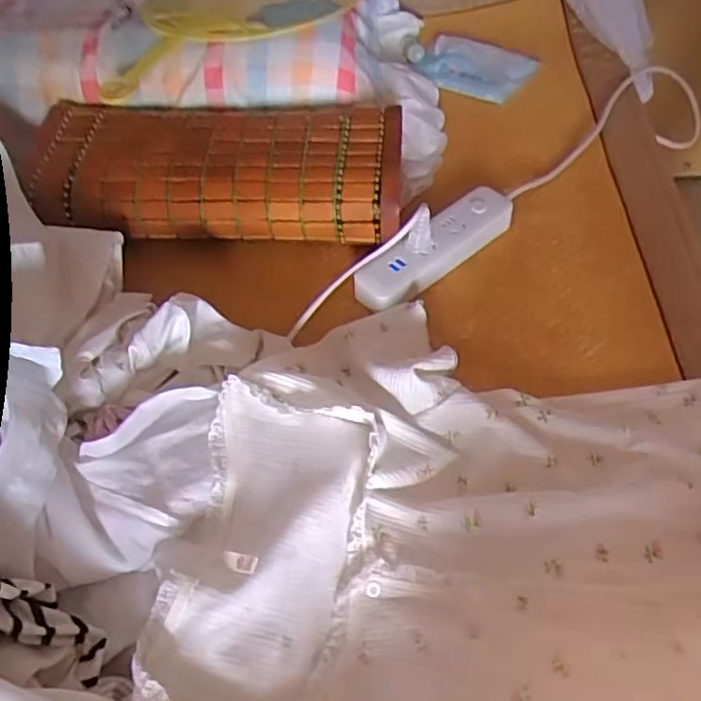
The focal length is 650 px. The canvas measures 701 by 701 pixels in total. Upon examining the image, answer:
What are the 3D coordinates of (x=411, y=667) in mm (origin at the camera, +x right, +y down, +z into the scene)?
(39, 201, 415)

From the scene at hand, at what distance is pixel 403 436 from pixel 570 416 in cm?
13.4

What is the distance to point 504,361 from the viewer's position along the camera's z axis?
567mm

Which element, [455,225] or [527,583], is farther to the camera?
[455,225]

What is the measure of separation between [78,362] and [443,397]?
283 millimetres

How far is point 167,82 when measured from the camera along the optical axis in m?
0.686

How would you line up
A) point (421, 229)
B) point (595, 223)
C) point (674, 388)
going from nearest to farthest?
point (674, 388)
point (421, 229)
point (595, 223)

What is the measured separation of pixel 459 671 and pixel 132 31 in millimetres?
685

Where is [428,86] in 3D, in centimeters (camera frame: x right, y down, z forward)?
(9.0, -30.6, 75.6)

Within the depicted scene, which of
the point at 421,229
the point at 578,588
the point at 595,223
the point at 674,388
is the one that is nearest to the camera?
the point at 578,588

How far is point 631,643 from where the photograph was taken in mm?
399

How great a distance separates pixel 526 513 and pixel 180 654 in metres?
0.248

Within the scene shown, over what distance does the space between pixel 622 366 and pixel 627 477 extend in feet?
0.365

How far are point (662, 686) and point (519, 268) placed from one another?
379 millimetres

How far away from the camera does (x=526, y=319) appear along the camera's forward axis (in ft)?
1.957

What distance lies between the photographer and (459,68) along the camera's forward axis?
790mm

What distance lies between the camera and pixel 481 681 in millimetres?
397

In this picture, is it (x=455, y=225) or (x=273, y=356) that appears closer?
(x=273, y=356)

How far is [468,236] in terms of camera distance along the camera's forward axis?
62.7 cm

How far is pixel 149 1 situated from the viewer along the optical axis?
2.458 ft

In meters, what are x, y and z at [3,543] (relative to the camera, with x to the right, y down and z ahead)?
(-0.214, 0.119, 0.403)

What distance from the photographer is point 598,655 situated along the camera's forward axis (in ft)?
1.298

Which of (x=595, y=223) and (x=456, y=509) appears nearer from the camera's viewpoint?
(x=456, y=509)
